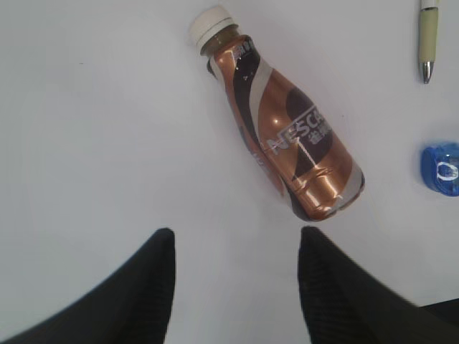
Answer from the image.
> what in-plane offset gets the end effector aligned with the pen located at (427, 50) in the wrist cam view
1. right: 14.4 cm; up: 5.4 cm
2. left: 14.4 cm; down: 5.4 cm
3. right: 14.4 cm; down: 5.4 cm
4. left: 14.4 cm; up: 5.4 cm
1
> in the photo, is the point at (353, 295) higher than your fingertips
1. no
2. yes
1
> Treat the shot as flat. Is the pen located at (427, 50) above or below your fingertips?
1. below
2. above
2
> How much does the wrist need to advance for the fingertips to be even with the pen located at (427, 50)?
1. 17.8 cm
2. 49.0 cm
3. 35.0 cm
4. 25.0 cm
1
